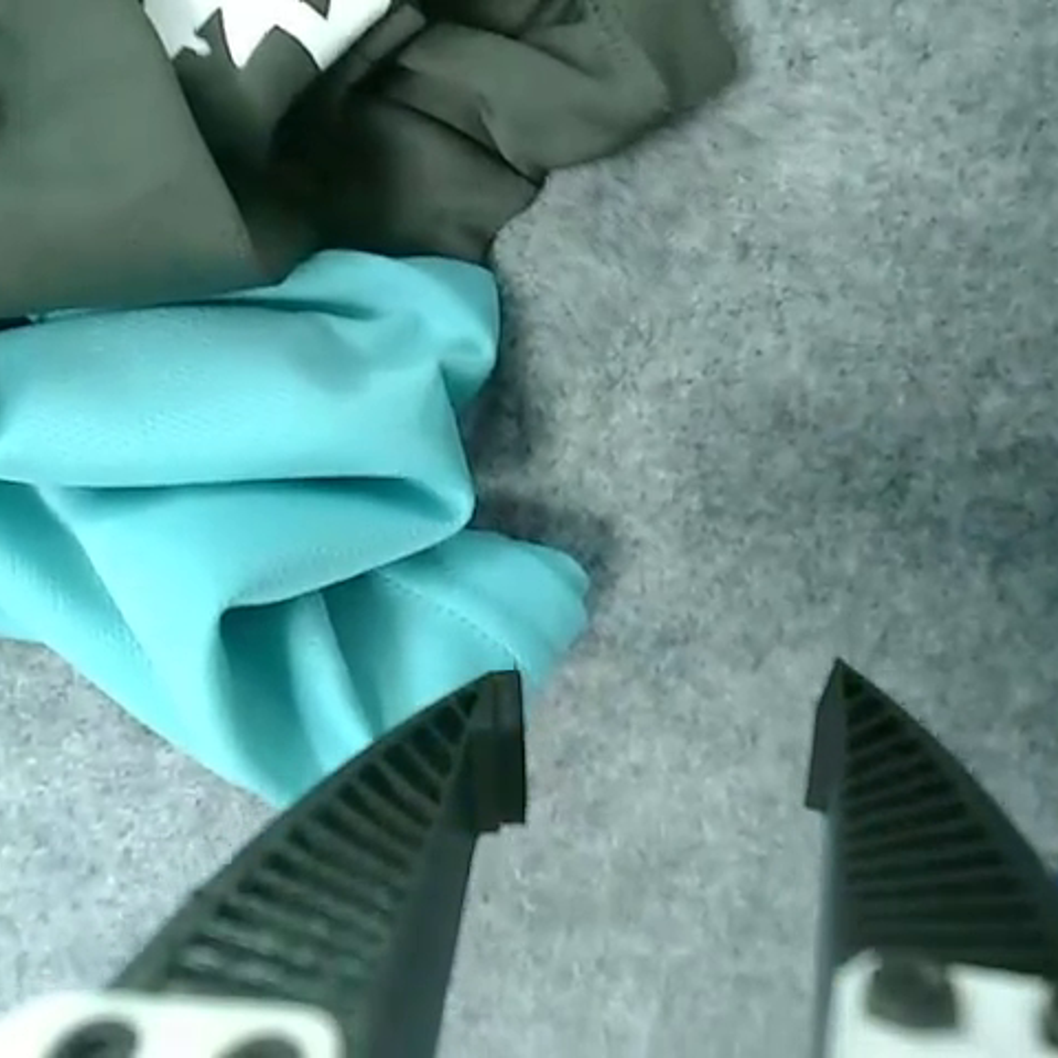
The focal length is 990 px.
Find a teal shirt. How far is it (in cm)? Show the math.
Location: (210, 497)
Edge pixels: (182, 308), (266, 797)
Apparent size = √((266 - 182)² + (797 - 308)²) = 496 px
Physical size ≈ 8.1 cm
Distance = focal length · physical size / apparent size = 990 · 8.1 / 496 = 16.2 cm
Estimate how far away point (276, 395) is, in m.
0.165
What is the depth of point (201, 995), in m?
0.079
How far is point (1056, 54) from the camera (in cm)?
19.0
